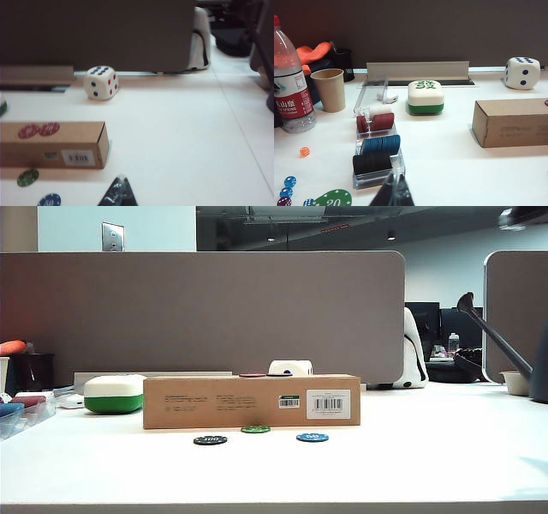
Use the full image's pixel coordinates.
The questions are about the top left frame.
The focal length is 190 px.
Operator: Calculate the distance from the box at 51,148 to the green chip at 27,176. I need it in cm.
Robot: 7.9
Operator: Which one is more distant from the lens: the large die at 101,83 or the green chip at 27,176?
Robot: large die
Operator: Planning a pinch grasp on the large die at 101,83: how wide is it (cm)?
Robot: 10.9
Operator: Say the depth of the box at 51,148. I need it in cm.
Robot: 36.6
